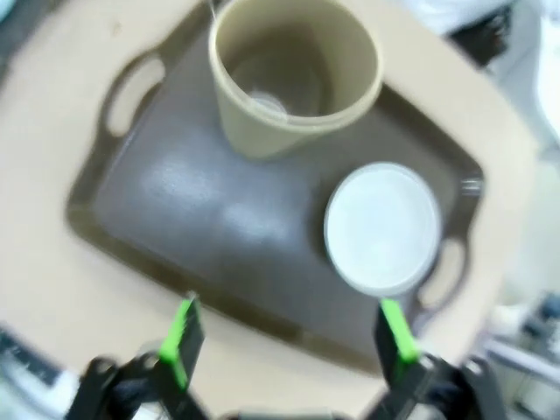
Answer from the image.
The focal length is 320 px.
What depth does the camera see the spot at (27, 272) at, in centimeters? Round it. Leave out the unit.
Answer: 26
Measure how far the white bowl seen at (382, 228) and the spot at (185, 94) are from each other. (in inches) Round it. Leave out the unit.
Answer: 9
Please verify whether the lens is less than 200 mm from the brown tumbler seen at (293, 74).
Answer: no
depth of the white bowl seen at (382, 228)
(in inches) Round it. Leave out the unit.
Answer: 13
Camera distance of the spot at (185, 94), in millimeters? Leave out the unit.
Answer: 281
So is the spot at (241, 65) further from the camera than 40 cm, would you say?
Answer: no
